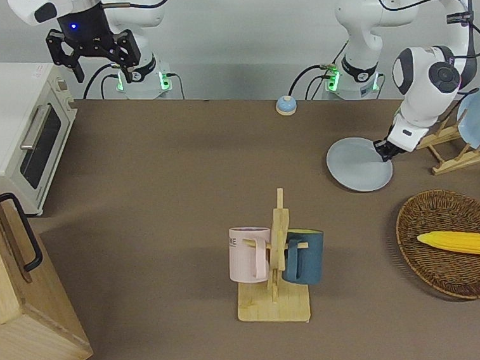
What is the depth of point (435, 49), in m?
0.882
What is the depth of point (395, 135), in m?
0.914
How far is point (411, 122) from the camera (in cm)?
90.2
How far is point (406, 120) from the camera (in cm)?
90.9
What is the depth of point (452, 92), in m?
0.808
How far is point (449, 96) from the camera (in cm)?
81.2
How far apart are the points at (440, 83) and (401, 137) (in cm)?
15.6
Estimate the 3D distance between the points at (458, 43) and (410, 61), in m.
0.126
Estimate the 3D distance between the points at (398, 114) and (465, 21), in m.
0.244
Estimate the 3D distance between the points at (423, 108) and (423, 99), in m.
0.021
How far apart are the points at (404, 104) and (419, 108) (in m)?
0.053
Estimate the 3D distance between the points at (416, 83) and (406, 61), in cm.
6.5
